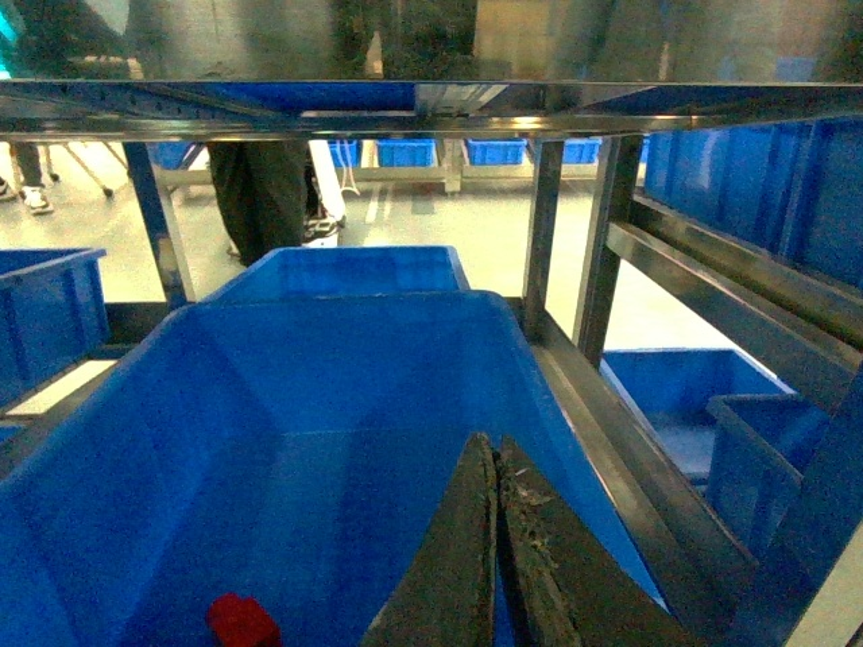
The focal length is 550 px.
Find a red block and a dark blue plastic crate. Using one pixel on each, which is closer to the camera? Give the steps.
Red block: pixel (237, 620), depth ~ 37.4 cm
Dark blue plastic crate: pixel (51, 302), depth ~ 86.8 cm
Comparison: 37.4 < 86.8
Answer: red block
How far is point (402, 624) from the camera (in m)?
0.061
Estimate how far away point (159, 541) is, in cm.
45.4
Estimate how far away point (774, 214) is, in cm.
61.3
